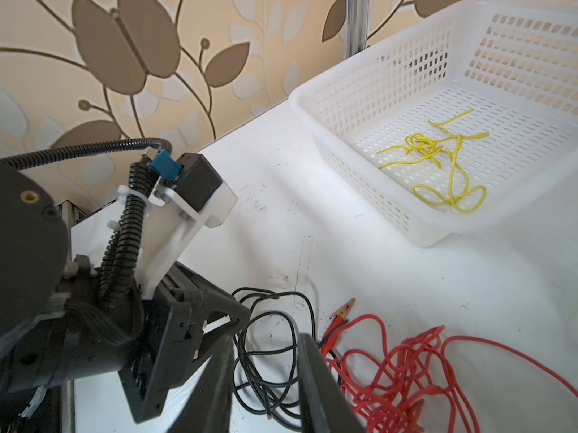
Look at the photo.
Does the direction the gripper faces take it within 1.9 inches of the blue connector seen at <163, 164>? Yes or no?
Answer:
No
